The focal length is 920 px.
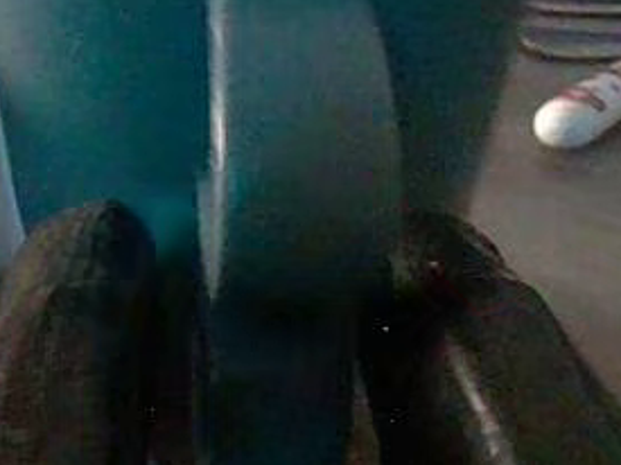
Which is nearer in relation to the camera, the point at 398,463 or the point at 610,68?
the point at 398,463

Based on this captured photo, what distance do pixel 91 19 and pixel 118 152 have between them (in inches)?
0.66

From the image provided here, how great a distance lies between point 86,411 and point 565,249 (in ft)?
0.487

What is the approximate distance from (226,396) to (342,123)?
0.085ft

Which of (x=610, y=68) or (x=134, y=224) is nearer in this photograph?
(x=134, y=224)

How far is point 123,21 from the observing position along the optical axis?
9.6 centimetres

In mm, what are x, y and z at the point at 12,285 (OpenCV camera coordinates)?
(-27, 5, 81)

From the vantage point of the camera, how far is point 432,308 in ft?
0.249

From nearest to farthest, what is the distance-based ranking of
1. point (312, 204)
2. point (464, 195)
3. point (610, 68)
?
point (312, 204) < point (464, 195) < point (610, 68)

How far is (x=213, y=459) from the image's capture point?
86mm

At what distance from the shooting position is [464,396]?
0.224 ft

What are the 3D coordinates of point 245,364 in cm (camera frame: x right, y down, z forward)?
(-0.6, 1.1, 7.9)

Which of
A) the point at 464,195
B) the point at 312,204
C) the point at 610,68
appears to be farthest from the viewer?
the point at 610,68

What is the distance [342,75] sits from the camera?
77 mm

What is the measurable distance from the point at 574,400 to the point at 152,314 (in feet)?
0.115

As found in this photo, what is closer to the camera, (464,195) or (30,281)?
(30,281)

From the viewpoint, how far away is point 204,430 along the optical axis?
0.278ft

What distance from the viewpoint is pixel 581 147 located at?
23.2 centimetres

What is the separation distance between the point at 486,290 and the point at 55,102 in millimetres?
59

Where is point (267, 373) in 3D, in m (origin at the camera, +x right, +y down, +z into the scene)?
(-0.004, 0.012, 0.079)

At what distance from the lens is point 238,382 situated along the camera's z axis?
0.080 metres

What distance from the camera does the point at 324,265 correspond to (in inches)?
2.91
